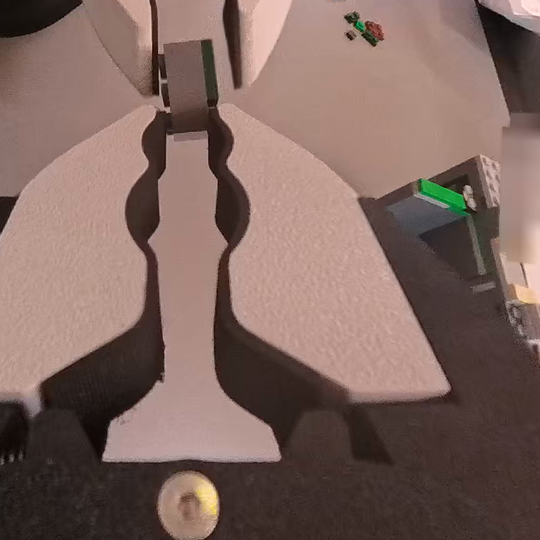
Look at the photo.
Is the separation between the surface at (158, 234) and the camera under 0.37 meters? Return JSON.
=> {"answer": true}
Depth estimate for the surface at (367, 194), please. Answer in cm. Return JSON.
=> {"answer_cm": 36}
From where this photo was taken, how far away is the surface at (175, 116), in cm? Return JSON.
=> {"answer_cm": 12}
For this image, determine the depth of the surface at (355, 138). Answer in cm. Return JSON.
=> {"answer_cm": 38}
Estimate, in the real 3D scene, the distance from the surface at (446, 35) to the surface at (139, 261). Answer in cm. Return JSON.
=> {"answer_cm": 54}
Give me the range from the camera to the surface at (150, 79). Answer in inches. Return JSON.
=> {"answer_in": 5}
